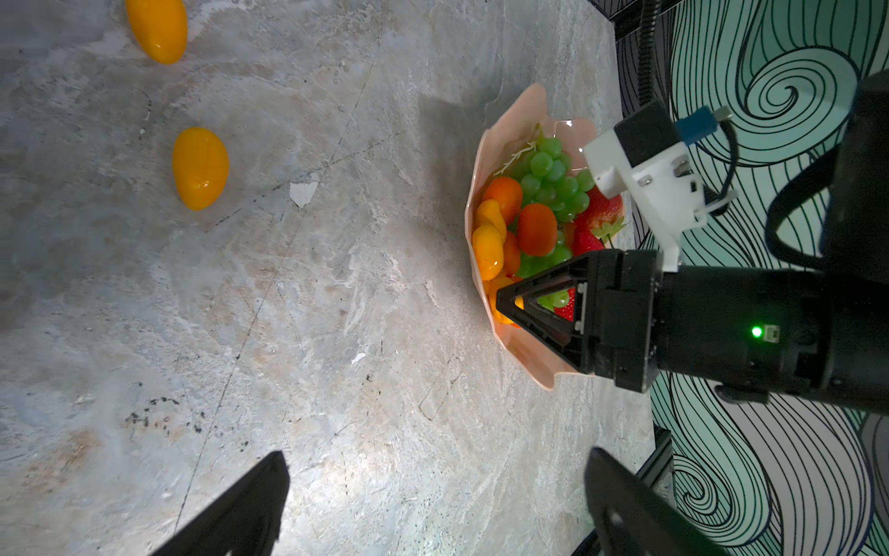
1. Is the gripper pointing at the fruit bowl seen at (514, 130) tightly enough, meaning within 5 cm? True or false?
false
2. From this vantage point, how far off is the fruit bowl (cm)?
27.3 cm
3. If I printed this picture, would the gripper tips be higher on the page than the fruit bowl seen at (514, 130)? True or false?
false
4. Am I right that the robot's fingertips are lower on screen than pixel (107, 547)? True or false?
false
